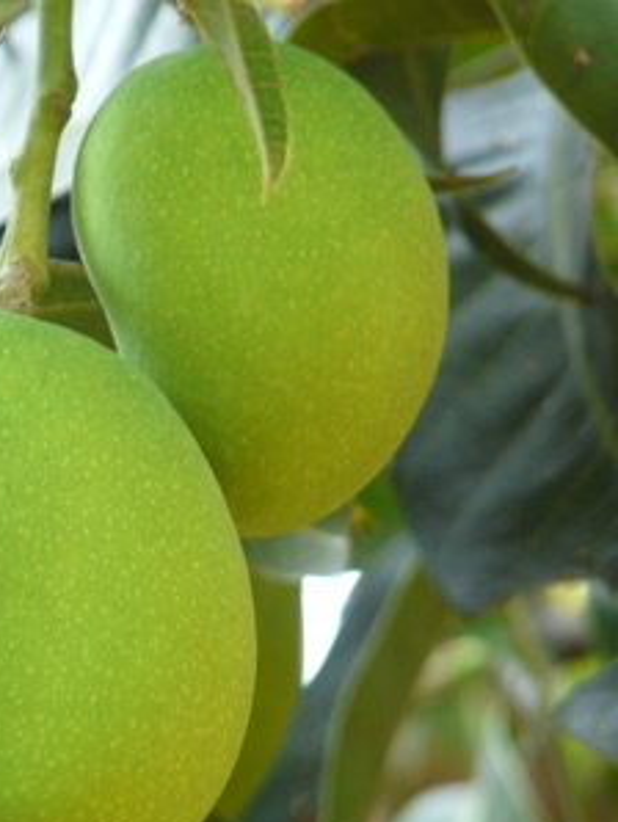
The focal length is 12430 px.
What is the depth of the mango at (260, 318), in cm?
235.0
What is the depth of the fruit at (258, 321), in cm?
235.0
